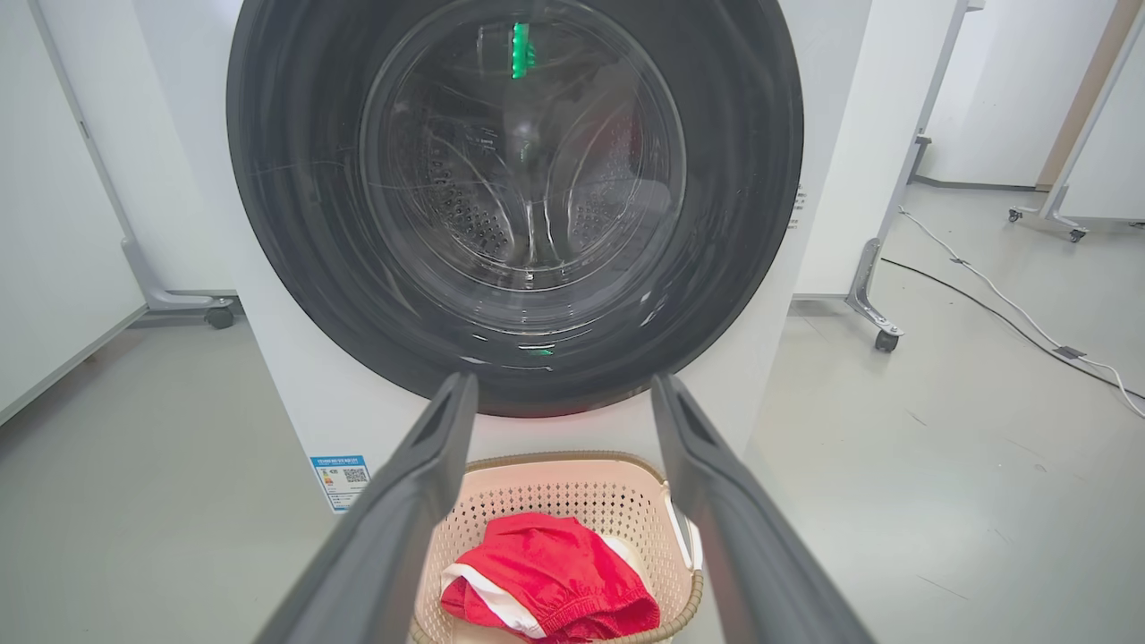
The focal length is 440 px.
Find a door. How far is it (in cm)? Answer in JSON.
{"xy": [513, 197], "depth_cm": 44.2}
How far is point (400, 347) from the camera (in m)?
0.438
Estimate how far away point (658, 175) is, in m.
0.413
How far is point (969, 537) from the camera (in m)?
0.630
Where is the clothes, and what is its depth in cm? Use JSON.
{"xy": [546, 581], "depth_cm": 43.5}
